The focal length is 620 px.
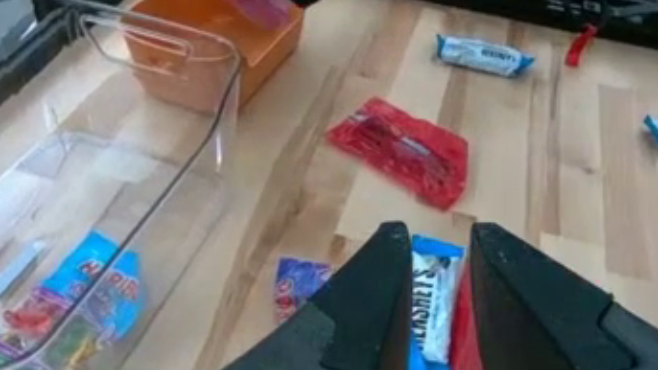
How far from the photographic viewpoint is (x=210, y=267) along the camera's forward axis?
0.38 m

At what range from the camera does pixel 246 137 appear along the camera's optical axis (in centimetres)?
46.8

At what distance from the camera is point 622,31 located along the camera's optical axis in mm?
584

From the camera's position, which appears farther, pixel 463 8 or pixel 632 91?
pixel 463 8

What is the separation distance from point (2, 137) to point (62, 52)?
0.350 feet

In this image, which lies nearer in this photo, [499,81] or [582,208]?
[582,208]

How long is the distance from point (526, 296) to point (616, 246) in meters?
0.37

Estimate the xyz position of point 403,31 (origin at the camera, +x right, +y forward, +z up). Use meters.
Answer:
(0.072, 0.581, 0.147)

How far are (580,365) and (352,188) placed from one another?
1.231 ft

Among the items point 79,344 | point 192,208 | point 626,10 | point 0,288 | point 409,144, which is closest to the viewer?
point 79,344

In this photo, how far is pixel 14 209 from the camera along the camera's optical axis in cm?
41.1

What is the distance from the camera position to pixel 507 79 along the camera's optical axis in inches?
21.07

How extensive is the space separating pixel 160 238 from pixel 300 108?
0.16m

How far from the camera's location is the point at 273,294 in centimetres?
37.2

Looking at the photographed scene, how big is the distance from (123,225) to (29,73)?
184 millimetres

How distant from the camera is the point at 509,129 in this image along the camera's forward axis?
1.595ft

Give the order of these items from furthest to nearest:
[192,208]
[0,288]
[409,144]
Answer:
1. [409,144]
2. [192,208]
3. [0,288]

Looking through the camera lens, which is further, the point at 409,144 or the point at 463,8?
the point at 463,8

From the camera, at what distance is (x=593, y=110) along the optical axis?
20.06 inches

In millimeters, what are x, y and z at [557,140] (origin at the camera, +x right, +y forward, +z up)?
(182, 479, 35)

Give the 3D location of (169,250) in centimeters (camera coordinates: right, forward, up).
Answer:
(-9.6, 39.3, -3.9)

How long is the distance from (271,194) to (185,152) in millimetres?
75

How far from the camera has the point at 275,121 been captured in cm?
48.2
